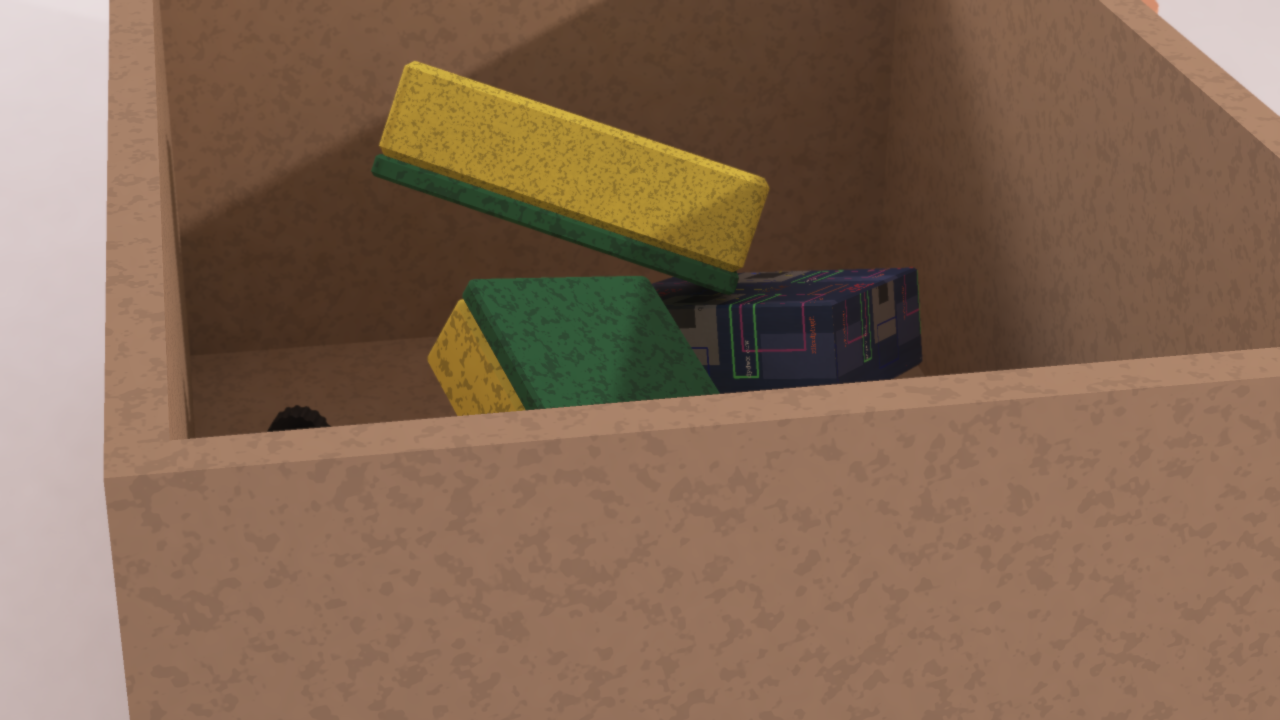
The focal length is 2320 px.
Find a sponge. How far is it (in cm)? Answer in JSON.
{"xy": [570, 177], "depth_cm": 60.6}
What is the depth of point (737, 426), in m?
0.397
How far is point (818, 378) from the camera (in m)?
0.604
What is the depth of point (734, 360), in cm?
61.2
